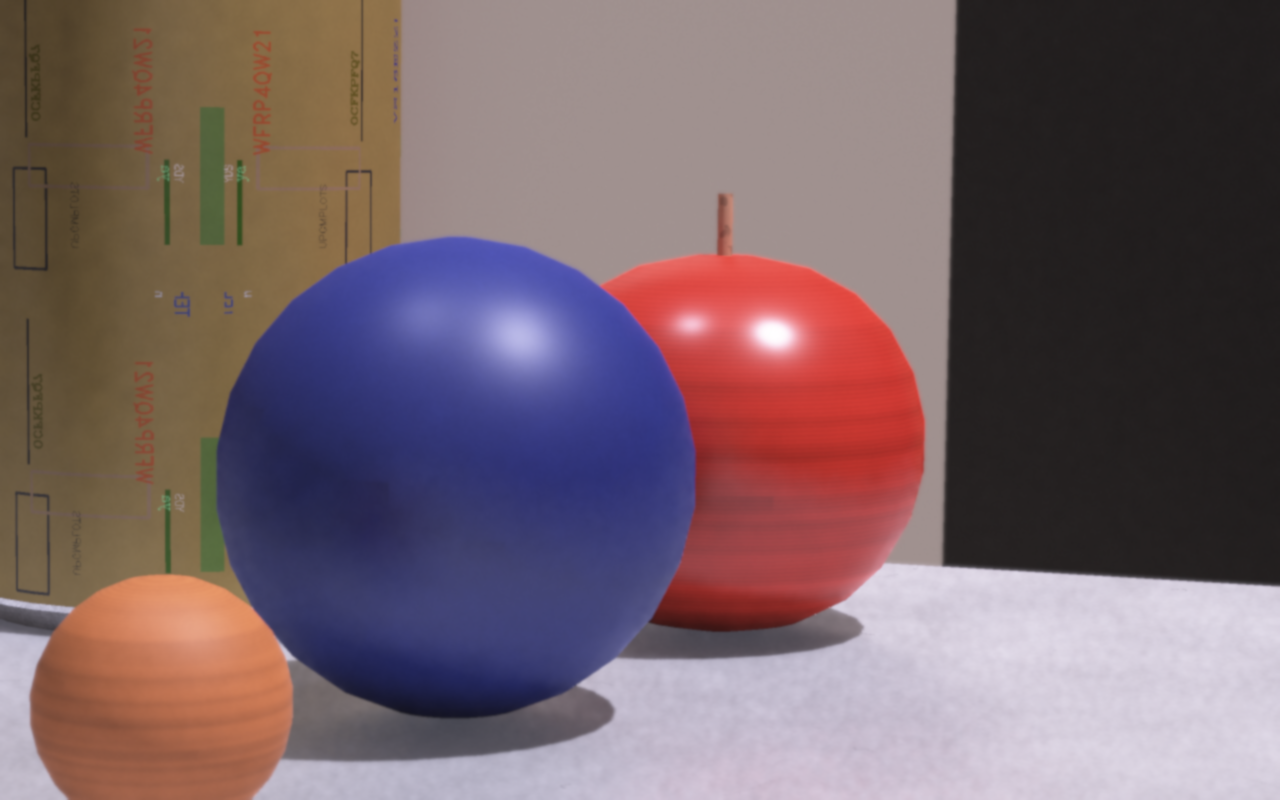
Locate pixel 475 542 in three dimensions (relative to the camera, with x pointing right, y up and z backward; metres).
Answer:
(-0.021, -0.018, -0.356)

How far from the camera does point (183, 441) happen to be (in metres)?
0.44

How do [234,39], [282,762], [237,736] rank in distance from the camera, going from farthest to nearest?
[234,39] > [282,762] > [237,736]

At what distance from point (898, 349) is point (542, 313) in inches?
4.02

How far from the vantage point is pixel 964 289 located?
5831mm

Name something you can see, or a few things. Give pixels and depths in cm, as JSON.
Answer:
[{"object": "ball", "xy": [455, 477], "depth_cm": 35.5}]

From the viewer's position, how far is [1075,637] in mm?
457

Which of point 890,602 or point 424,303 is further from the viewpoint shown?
point 890,602

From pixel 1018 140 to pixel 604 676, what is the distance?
531.0 cm

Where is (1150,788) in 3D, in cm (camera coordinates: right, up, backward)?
(6.5, -4.9, -35.3)

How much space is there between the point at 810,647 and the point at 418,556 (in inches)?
4.20

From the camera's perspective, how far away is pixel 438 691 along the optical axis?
37.0cm

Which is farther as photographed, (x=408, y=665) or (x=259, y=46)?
(x=259, y=46)

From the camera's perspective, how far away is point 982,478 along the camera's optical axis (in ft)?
19.01

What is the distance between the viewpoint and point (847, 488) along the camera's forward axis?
0.43m

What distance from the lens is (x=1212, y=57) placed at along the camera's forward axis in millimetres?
5097

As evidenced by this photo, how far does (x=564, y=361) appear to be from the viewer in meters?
0.36

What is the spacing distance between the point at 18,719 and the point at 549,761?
7.7cm
